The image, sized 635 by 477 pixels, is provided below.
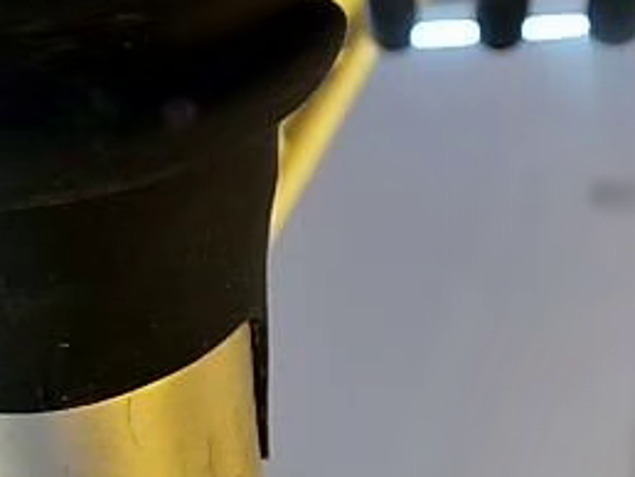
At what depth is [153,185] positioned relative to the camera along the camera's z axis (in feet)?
0.205

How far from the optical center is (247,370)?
8.1 centimetres

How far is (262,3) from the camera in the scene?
2.48 inches

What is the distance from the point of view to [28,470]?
0.253 feet

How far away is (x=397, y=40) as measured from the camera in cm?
19.1

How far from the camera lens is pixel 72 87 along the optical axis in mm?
56

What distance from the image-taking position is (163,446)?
0.077 metres

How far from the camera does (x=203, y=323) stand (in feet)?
0.244
